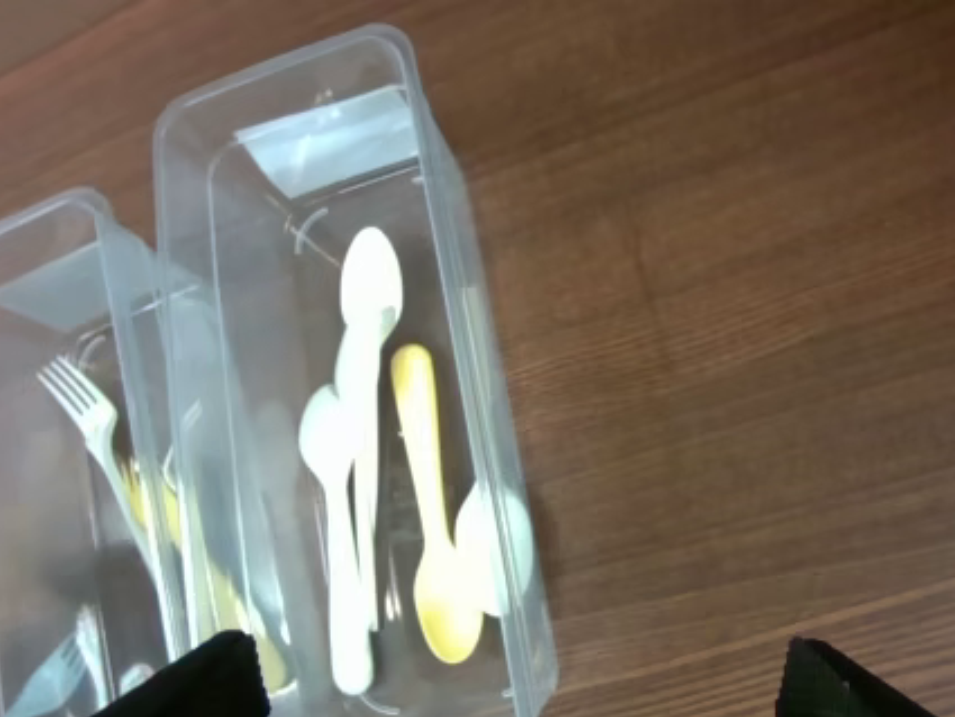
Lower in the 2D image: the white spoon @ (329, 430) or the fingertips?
The fingertips.

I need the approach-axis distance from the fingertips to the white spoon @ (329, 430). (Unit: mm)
About 276 millimetres.

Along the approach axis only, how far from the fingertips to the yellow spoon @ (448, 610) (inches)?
About 8.0 inches.

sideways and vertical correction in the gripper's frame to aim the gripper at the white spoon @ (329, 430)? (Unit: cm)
Left 10.4 centimetres, then down 10.4 centimetres.

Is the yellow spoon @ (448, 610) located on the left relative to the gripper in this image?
Yes.

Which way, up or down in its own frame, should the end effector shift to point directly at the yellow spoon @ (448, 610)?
Down.

